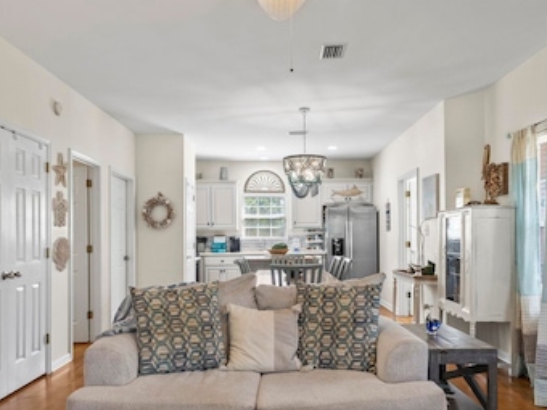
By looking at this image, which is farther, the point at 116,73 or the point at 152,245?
the point at 152,245

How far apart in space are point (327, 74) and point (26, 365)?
3621 mm

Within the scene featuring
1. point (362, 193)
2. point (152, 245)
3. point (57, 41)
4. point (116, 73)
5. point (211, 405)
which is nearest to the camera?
point (211, 405)

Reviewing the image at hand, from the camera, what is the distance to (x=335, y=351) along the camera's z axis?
264 centimetres

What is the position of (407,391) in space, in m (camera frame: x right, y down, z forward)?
(0.64, 0.89, 2.23)

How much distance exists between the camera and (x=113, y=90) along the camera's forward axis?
5.02 m

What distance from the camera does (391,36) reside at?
3.69 metres

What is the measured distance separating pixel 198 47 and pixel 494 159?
3.00m

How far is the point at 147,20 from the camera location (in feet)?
11.3

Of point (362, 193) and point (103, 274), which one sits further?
point (362, 193)

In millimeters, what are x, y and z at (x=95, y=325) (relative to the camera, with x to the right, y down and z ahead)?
(-2058, 1414, 5588)

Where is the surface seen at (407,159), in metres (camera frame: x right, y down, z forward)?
(1.83, -0.59, 6.64)

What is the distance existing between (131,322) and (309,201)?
21.3 feet

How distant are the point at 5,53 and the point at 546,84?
165 inches

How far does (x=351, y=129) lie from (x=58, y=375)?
4.62 metres

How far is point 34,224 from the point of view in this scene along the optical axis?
416 cm

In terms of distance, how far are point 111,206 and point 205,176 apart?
3.30m

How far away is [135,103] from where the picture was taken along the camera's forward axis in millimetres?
5447

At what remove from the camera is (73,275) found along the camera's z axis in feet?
16.8

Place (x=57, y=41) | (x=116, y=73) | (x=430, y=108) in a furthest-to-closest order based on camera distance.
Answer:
(x=430, y=108)
(x=116, y=73)
(x=57, y=41)

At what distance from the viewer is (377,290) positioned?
2.77m

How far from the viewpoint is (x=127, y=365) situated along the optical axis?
94.9 inches

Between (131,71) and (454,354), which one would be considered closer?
(454,354)
